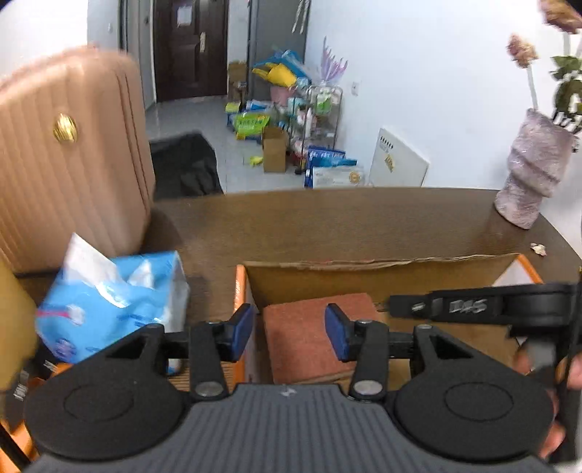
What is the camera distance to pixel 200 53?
3272 millimetres

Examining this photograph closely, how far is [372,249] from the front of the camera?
1.110 feet

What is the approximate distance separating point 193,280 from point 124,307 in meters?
0.106

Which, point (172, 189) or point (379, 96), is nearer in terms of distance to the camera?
point (172, 189)

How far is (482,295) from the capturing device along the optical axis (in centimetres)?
11.5

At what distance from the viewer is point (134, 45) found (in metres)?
2.355

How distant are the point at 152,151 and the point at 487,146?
3.740 ft

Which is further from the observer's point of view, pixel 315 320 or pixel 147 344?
pixel 315 320

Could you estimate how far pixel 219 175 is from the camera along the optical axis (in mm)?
1942

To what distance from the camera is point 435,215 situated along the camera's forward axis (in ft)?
1.357

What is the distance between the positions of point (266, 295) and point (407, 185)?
1106mm

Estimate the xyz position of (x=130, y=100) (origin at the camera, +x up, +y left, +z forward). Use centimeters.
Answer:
(14.7, 16.4, 21.6)

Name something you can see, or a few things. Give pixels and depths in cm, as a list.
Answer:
- reddish folded cloth [309, 338]: 20.5 cm
- blue tissue pack [109, 306]: 17.2 cm
- cardboard box [382, 275]: 23.5 cm
- brown table [364, 222]: 37.9 cm

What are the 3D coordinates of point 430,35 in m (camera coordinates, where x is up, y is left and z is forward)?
(0.870, -0.587, 0.768)

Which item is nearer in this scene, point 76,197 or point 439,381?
point 439,381

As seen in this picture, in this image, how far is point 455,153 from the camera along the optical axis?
83.5 centimetres

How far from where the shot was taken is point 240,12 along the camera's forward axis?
2903 millimetres

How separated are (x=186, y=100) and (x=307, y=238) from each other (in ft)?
14.516
